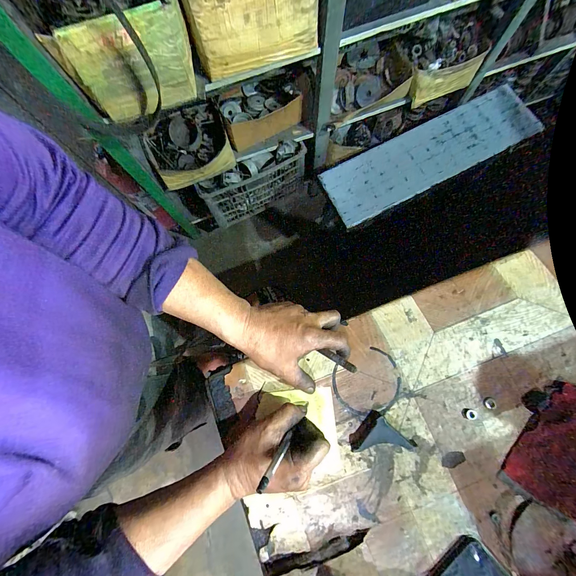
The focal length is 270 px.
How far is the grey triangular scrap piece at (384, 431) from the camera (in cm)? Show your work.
Edge pixels: (349, 445), (415, 443)
Actual size ≈ 8.5 cm
Size in pixels = sqrt((415 - 349)^2 + (445 - 443)^2) = 66 px
Distance = focal length * actual size / size in pixels = 270 * 8.5 / 66 = 34.8 cm
